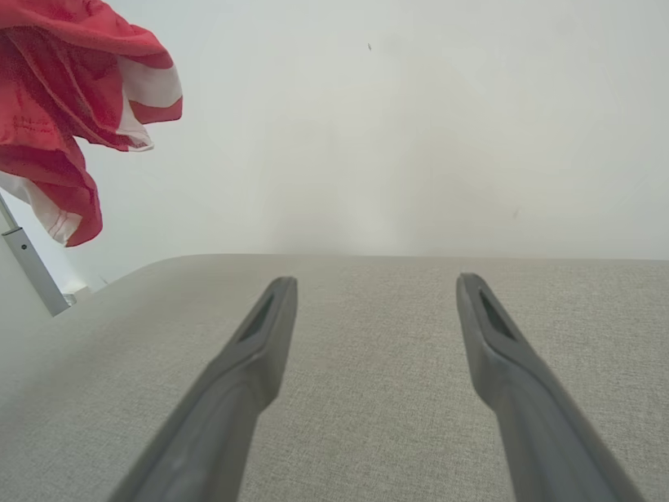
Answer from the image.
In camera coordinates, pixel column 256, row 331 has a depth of 94 millimeters.
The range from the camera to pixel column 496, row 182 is 543 millimeters.
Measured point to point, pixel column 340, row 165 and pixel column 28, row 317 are 918 millimeters apart.
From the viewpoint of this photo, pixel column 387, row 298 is 383 millimeters away.
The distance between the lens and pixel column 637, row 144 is 441 millimeters.
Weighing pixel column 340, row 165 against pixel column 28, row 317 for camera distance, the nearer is pixel column 340, row 165.
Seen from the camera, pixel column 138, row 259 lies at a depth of 1012 millimeters.
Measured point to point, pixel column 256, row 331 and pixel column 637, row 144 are 540 millimeters apart.
